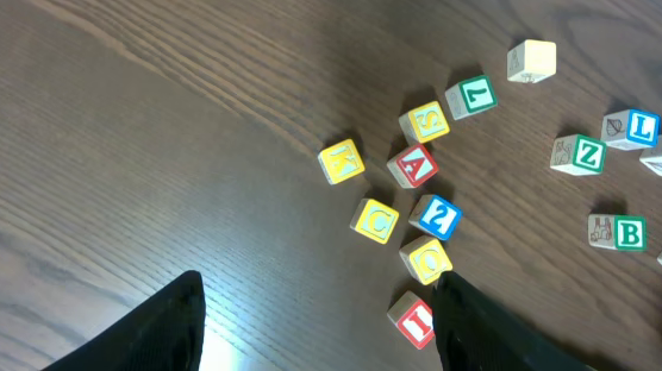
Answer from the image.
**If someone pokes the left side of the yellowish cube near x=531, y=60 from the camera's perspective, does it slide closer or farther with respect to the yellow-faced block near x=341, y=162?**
Farther

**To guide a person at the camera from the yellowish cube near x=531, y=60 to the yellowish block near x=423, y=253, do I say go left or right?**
Left

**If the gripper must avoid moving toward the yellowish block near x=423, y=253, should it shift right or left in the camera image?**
Left

